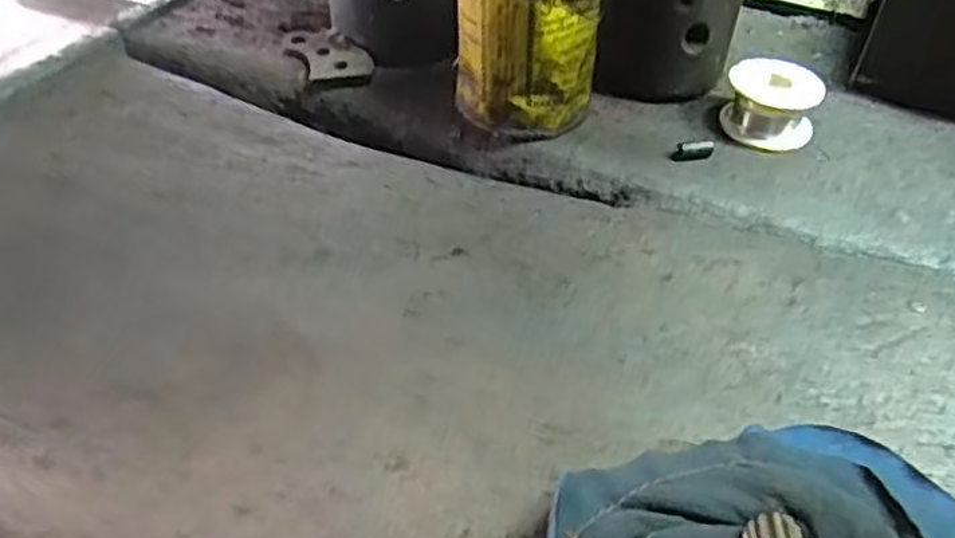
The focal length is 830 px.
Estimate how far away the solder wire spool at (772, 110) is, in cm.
47.0
